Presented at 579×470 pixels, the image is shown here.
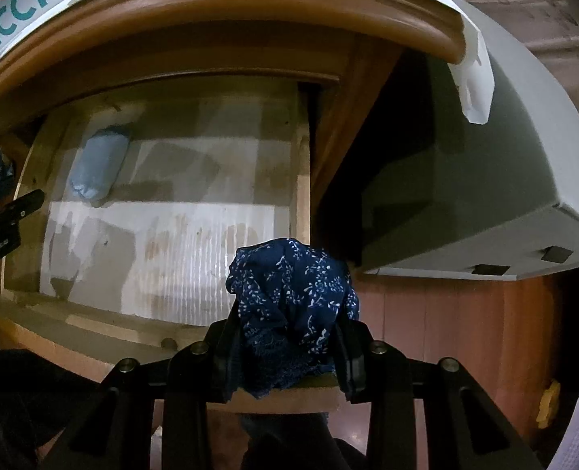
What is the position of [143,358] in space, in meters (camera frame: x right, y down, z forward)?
(-0.093, 0.079, 0.125)

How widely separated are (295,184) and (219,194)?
9.2cm

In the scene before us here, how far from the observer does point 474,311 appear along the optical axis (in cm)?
52.6

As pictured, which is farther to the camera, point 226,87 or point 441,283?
point 441,283

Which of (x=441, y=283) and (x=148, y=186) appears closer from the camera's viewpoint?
(x=148, y=186)

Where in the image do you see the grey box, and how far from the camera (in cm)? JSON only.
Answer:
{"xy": [472, 189], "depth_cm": 16.5}

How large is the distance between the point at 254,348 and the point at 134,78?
0.185 metres

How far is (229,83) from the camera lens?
0.264 meters

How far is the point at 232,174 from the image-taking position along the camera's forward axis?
0.263m

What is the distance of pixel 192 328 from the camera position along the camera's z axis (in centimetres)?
20.2

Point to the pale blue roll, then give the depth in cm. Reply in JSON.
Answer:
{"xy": [98, 165], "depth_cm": 21.0}

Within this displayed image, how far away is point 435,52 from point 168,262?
27.2 centimetres

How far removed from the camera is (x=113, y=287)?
8.71 inches

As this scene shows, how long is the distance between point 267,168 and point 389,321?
1.401 ft

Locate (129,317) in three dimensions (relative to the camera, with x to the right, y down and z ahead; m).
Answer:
(-0.171, 0.088, 0.217)

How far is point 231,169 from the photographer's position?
0.865 feet

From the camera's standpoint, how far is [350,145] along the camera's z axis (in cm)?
21.0

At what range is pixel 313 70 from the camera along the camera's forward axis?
13.3 centimetres

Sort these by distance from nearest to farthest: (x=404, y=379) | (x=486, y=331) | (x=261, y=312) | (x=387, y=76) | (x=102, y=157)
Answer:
(x=404, y=379), (x=261, y=312), (x=387, y=76), (x=102, y=157), (x=486, y=331)
